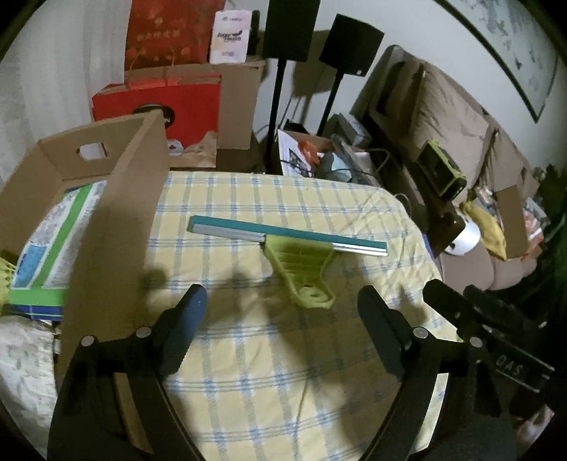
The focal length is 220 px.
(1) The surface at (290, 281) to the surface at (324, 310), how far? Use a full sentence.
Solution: The estimated distance from the surface at (324, 310) to the surface at (290, 281) is 4.1 centimeters.
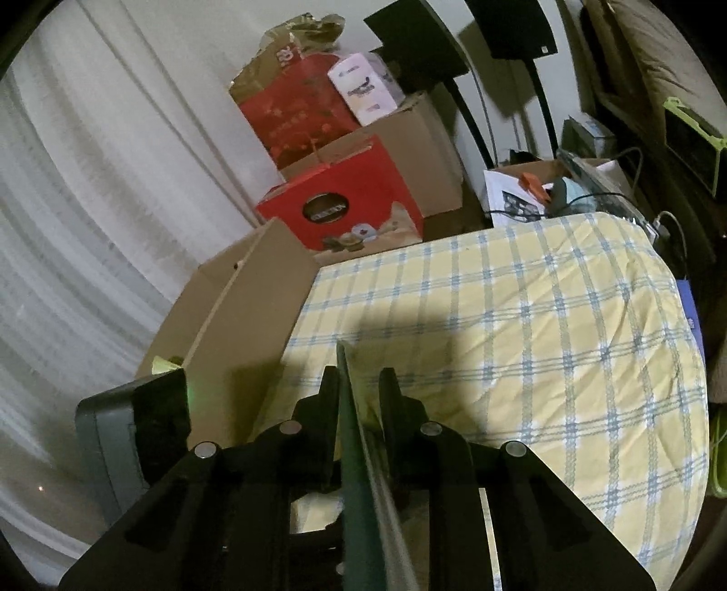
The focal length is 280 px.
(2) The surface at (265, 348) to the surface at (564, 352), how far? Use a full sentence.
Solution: The estimated distance from the surface at (564, 352) to the surface at (265, 348) is 26.5 centimeters.
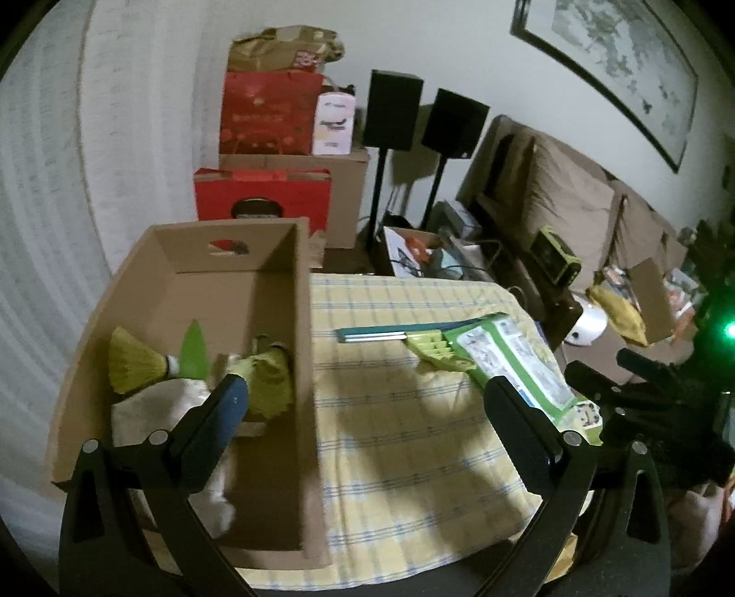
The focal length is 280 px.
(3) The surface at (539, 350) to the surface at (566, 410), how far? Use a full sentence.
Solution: The estimated distance from the surface at (566, 410) to the surface at (539, 350) is 10.1 centimeters.
